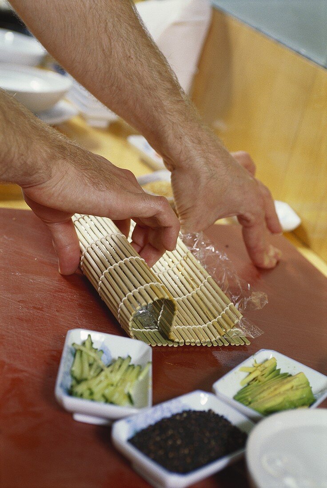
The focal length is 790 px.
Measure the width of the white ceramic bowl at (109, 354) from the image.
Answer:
90 mm
